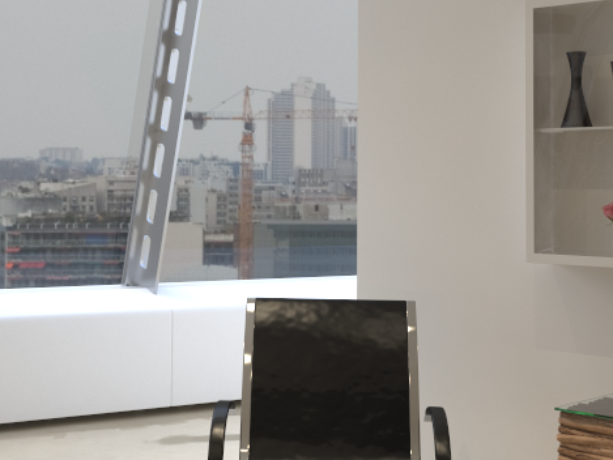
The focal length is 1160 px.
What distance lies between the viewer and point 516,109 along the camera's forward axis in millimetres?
4346

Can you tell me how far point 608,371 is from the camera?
4.15 meters

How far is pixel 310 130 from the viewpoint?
7780 mm

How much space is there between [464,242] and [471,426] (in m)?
0.69

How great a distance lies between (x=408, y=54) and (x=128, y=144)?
2.82 m

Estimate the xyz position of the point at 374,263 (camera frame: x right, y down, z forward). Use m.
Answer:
(0.27, 0.13, 4.81)

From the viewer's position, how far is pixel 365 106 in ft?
15.8

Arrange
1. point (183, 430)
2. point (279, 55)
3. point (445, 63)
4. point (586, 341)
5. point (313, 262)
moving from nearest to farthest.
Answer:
point (586, 341)
point (445, 63)
point (183, 430)
point (279, 55)
point (313, 262)

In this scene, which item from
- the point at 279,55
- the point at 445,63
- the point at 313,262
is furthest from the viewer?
the point at 313,262

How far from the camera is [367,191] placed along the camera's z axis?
4819 mm

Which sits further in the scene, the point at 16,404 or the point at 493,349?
the point at 16,404

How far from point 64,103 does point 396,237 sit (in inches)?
109

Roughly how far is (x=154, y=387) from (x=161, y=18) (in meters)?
2.20

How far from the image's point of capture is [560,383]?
427 cm

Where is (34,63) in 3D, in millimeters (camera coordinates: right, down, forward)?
(-1563, -955, 6525)

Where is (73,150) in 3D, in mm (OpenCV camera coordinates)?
(-1392, -470, 6848)

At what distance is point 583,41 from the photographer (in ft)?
13.0

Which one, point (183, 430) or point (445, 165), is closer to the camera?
point (445, 165)

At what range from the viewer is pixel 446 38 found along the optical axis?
454 cm

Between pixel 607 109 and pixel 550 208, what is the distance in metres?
0.39

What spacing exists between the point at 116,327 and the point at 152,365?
13.1 inches

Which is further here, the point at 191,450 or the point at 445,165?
the point at 191,450

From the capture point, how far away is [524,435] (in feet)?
14.3
